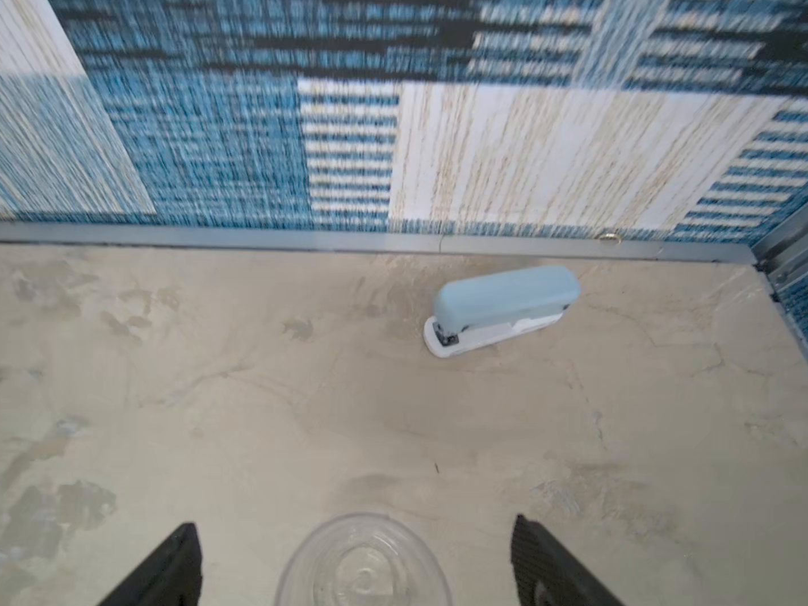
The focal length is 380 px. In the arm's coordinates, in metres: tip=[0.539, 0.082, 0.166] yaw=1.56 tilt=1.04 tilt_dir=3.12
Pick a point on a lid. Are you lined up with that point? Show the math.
Lid: pixel (363, 604)
Going straight down, the gripper lands at: (359, 578)
Error right in the image ≈ 0.002 m
Error up in the image ≈ -0.012 m
Image right, in the arm's axes = (cos(yaw), sin(yaw)) = (cos(1.56), sin(1.56)) = (0.011, 1.000)
Image up, in the arm's axes = (-sin(yaw), cos(yaw)) = (-1.000, 0.011)
Move = error right × image right + error up × image up = 0.002 × (0.011, 1.000) + (-0.012) × (-1.000, 0.011) = (0.012, 0.002) m
Target = tip + move = (0.539, 0.082) + (0.012, 0.002) = (0.551, 0.084) m
Distance to move = √(0.012² + 0.002²) = 0.012 m
Lined up (within 0.02 m)? 0.012 < 0.02, so yes
